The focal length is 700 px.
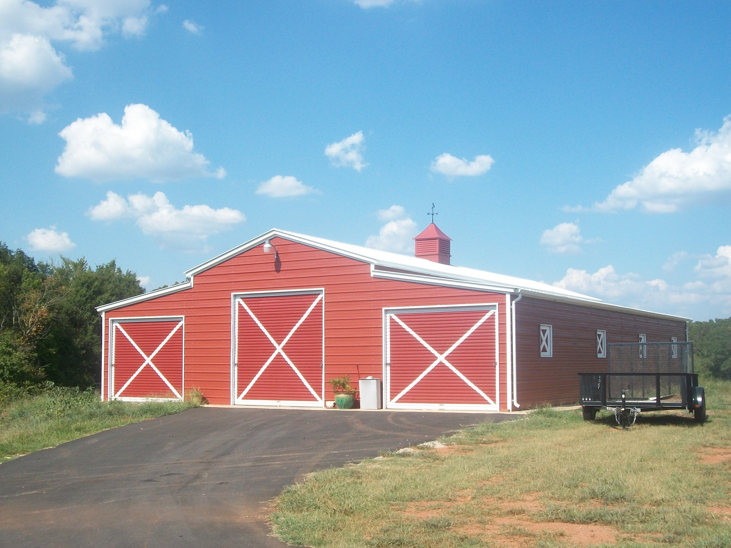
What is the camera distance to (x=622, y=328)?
23.5 meters

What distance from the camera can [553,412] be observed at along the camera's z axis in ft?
50.1

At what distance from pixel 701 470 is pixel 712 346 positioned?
169ft

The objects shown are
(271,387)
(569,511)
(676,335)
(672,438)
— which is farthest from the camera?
(676,335)

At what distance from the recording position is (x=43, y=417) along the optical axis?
17078 mm

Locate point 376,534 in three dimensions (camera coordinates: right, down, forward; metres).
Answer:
(0.11, 2.38, 6.38)

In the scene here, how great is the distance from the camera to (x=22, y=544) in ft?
21.9

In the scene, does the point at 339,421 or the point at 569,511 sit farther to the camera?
the point at 339,421

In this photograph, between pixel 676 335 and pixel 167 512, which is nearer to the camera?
pixel 167 512

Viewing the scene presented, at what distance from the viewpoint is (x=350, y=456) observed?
35.3 feet

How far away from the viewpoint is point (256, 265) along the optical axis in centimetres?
2036

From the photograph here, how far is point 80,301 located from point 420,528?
147 ft

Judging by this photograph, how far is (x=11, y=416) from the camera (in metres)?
18.4

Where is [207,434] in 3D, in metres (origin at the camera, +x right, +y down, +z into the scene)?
(-3.17, 3.23, 13.99)

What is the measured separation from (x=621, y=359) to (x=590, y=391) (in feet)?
4.80

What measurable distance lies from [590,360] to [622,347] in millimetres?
6503

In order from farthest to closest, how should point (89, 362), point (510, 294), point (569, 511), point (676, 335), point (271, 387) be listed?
point (89, 362) > point (676, 335) > point (271, 387) > point (510, 294) > point (569, 511)

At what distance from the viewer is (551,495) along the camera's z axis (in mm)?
7480

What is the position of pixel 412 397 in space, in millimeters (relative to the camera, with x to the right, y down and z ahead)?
(1191, 3127, 17703)

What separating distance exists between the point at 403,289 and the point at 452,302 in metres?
1.42

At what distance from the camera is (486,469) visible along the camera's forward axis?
8.90m

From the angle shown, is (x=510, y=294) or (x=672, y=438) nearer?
(x=672, y=438)

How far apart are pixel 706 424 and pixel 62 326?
36.6m
